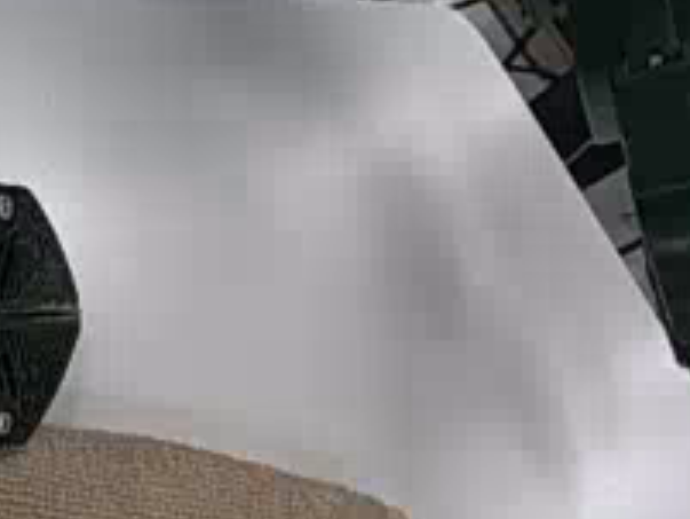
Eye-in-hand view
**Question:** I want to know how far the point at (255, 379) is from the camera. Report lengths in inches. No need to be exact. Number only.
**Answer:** 10

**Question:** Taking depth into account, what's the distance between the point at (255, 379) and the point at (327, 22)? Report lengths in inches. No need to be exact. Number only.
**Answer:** 10

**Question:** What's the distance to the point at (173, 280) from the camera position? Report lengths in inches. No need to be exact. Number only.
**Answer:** 10

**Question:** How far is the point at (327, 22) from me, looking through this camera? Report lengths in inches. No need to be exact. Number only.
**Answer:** 17

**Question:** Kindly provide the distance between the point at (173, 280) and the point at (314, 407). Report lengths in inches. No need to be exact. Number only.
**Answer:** 3

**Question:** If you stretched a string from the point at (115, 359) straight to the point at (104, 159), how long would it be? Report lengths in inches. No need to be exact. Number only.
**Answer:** 3

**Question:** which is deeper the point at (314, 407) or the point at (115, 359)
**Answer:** point at (314, 407)

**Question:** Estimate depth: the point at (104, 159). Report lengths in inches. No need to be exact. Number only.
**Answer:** 10

